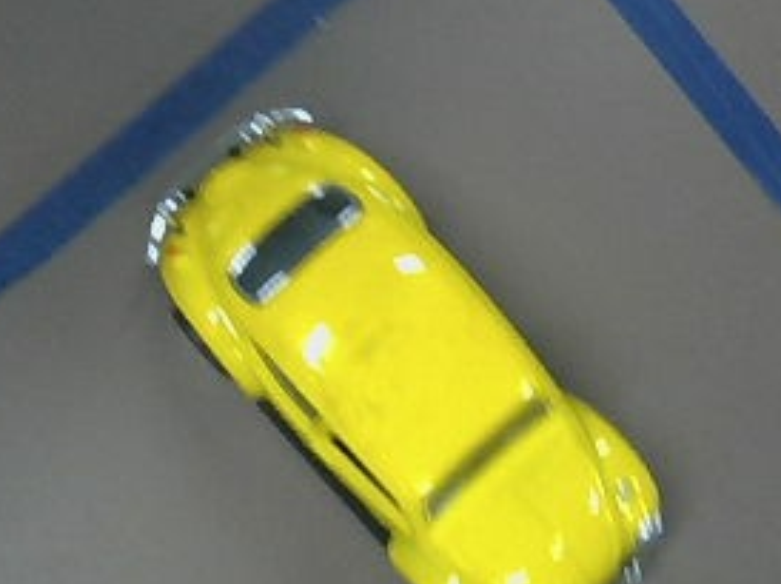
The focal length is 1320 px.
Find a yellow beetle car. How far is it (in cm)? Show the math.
Position in the image: (397, 391)
Edge pixels: (316, 463), (495, 304)
Span in pixels = sqrt((495 - 316)**2 + (463 - 304)**2) = 239 px
Actual span ~ 4.3 cm
Depth = focal length * actual span / span in pixels = 1320 * 4.3 / 239 = 23.7 cm
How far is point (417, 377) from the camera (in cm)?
23.1
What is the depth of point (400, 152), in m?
0.259
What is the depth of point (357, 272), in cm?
22.9
